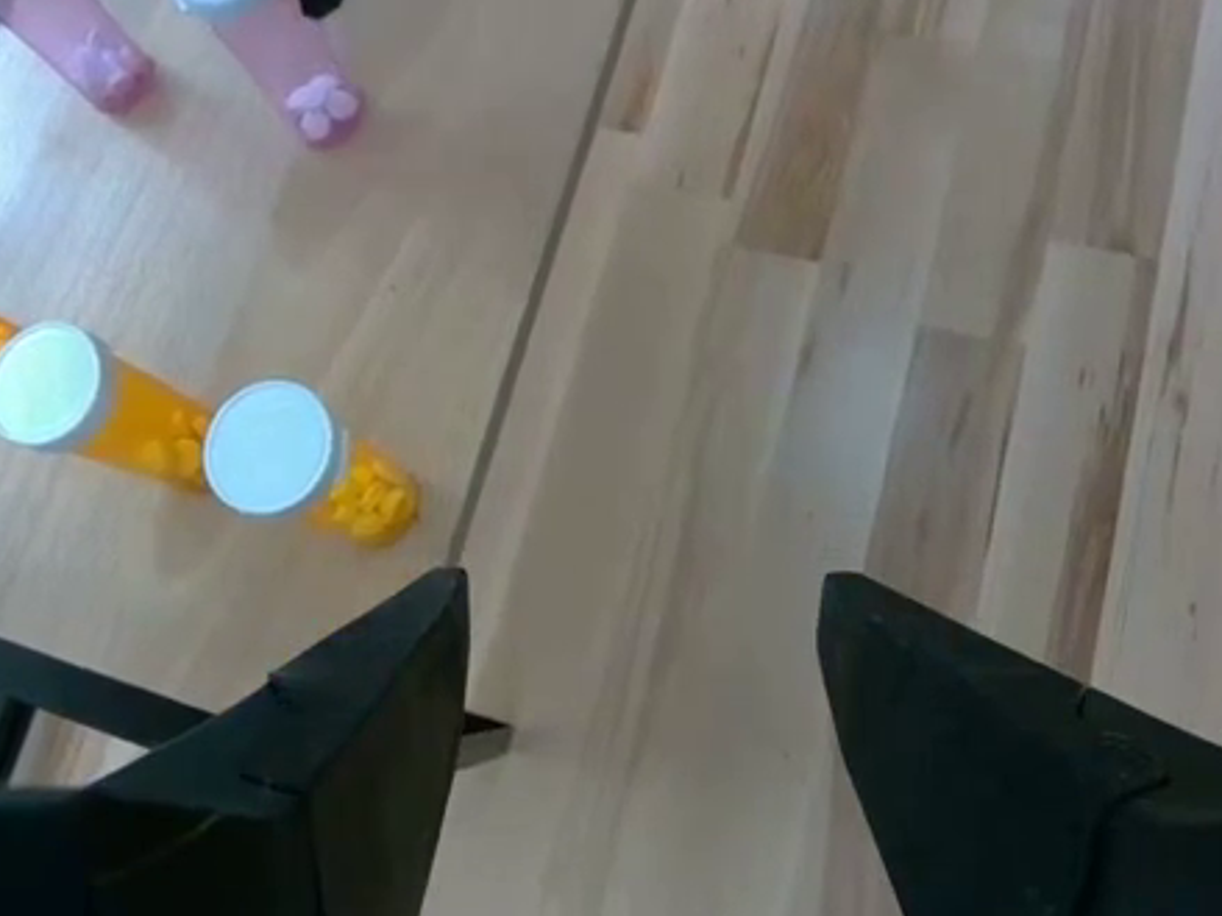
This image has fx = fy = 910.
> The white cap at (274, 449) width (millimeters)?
26 mm
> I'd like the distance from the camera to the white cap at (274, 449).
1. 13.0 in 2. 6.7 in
2
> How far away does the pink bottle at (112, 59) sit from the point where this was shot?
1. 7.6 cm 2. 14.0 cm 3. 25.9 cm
3
